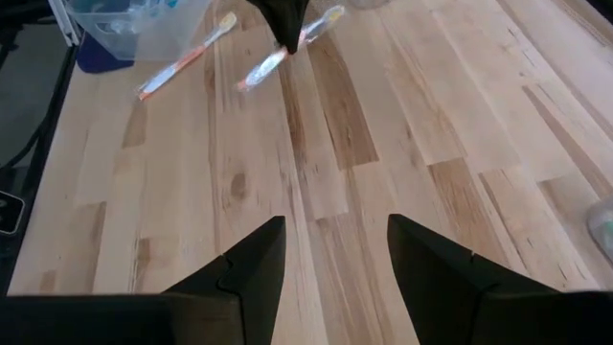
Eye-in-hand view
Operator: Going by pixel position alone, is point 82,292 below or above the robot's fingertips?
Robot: In the frame, point 82,292 is below the robot's fingertips.
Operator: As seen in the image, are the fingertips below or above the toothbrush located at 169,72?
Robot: The fingertips appear below the toothbrush located at 169,72 in the image.
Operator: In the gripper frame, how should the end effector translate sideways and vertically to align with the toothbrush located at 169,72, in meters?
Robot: Move the gripper 0.214 meters left and 0.035 meters up.
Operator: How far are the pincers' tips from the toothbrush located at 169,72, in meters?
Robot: Close to 0.419 meters.
